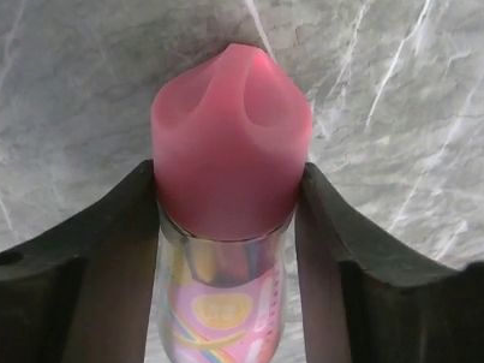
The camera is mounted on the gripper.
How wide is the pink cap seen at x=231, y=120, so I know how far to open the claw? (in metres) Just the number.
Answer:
0.040
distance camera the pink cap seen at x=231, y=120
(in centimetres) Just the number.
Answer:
11.2
